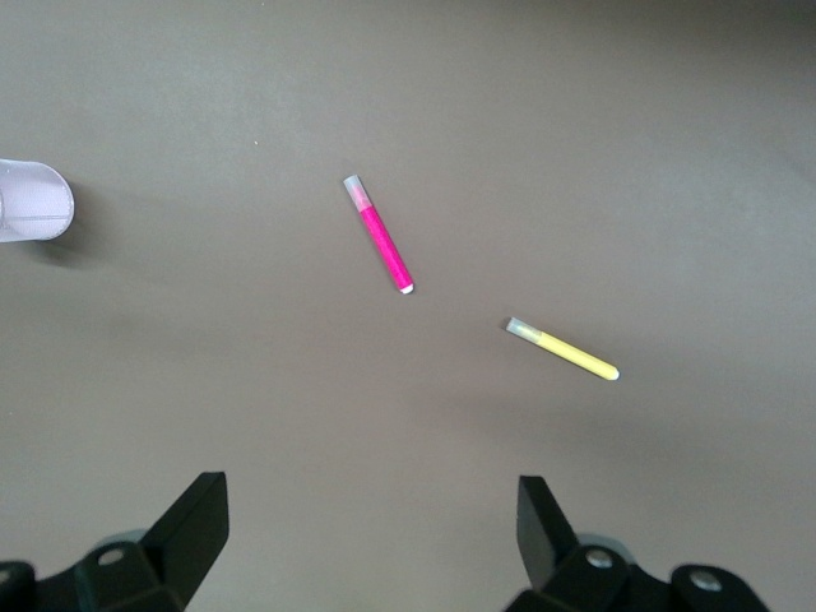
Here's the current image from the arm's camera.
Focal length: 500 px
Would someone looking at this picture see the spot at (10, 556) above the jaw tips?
No.
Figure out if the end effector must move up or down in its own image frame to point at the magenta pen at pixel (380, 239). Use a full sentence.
For the jaws to point directly at the magenta pen at pixel (380, 239), the camera frame direction is up.
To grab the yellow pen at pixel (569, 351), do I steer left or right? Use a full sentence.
To line up with the yellow pen at pixel (569, 351), the gripper must shift right.
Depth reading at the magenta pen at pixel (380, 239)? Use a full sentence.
From the lens, the magenta pen at pixel (380, 239) is about 0.512 m away.
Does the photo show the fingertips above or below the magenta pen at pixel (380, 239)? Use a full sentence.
In the photo, the fingertips are below the magenta pen at pixel (380, 239).
